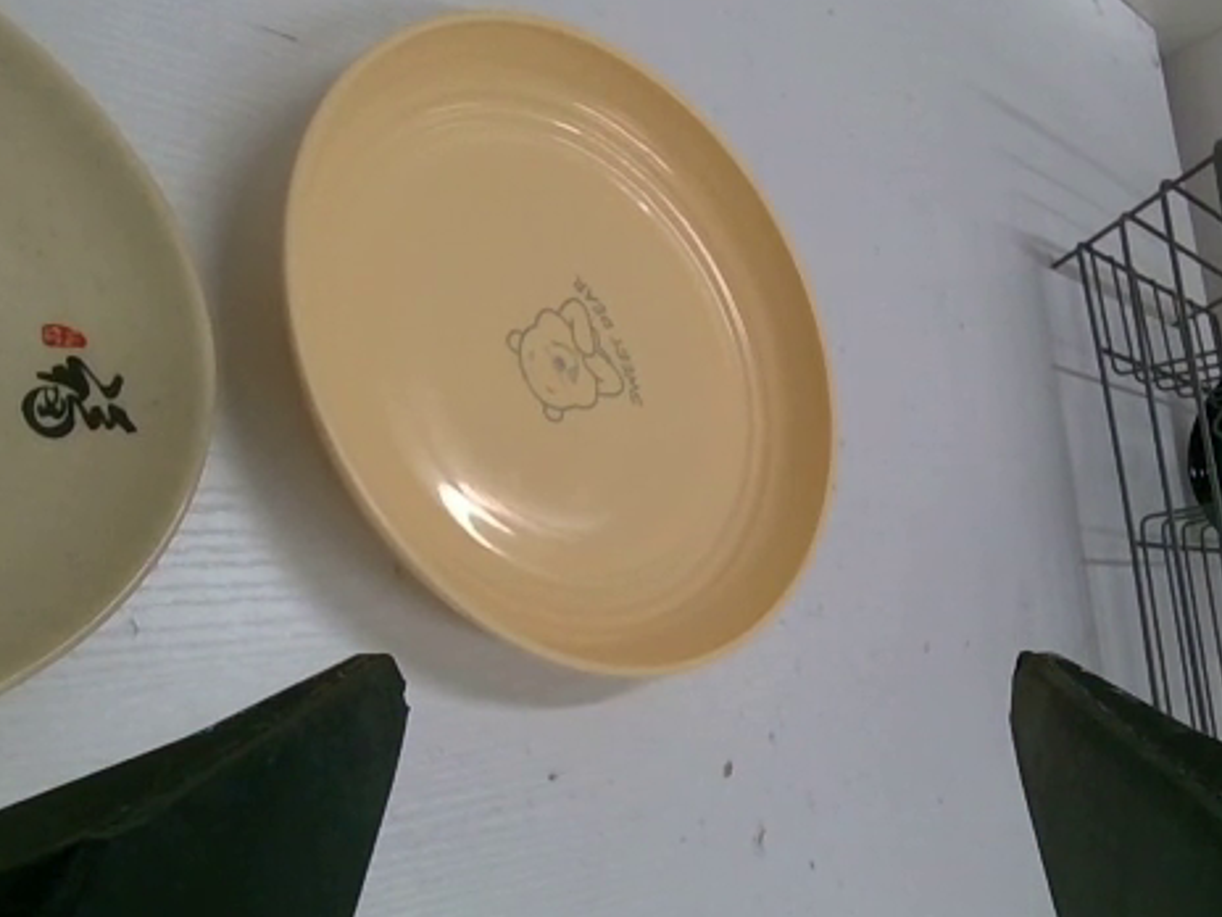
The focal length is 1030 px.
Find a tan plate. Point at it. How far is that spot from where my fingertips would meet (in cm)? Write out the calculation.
Where the fingertips would meet: at (699, 675), depth ≈ 14.9 cm
Tan plate: at (559, 330), depth ≈ 31.9 cm
Ahead = object depth - fingertip depth = 31.9 - 14.9 = 17.0 cm
Right of the fingertips ≈ -5.0 cm
Down from the fingertips ≈ -8.8 cm
Straight-line distance = √(ahead² + right² + down²) = √(17.0² + (-5.0)² + (-8.8)²) = 19.8 cm
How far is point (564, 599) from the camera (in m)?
0.301
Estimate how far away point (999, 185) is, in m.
0.561
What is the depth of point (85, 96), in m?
0.205
